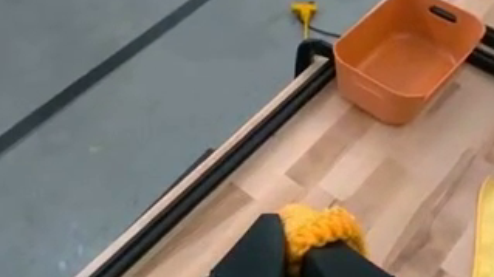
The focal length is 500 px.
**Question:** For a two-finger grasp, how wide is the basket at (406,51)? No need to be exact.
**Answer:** 15 cm.

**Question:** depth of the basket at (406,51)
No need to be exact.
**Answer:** 78 cm.

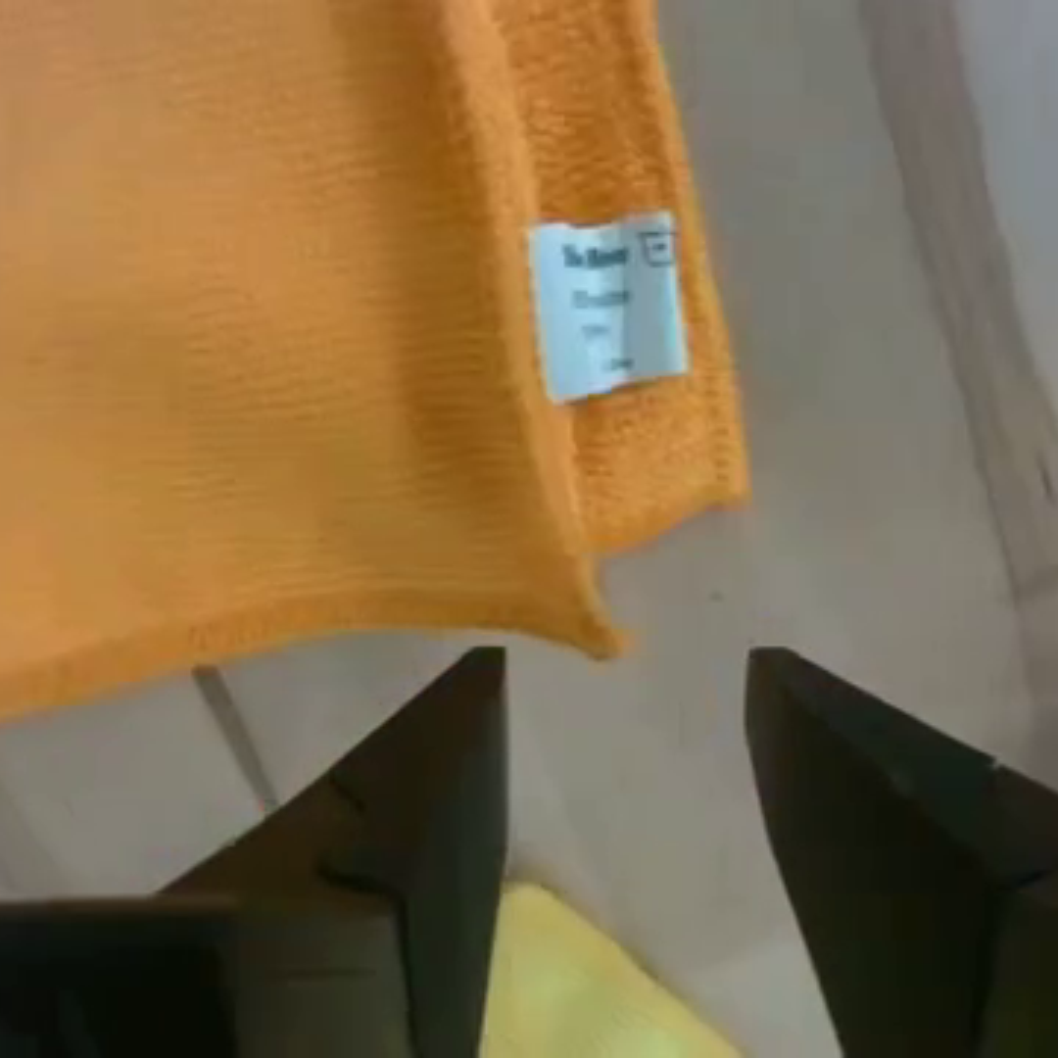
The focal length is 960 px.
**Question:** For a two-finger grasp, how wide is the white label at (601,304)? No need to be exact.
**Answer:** 2 cm.

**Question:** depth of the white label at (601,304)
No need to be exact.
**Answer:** 13 cm.

